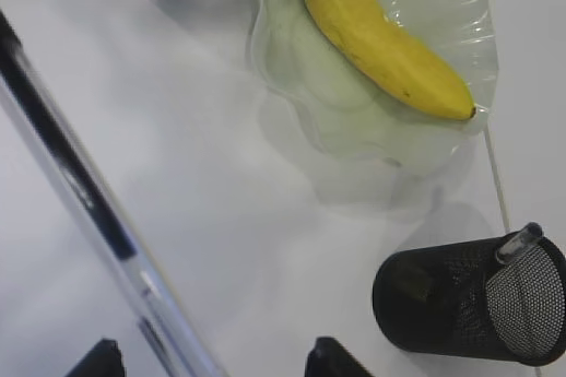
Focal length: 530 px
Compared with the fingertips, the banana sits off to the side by 14.1 cm right.
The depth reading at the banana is 40.4 cm.
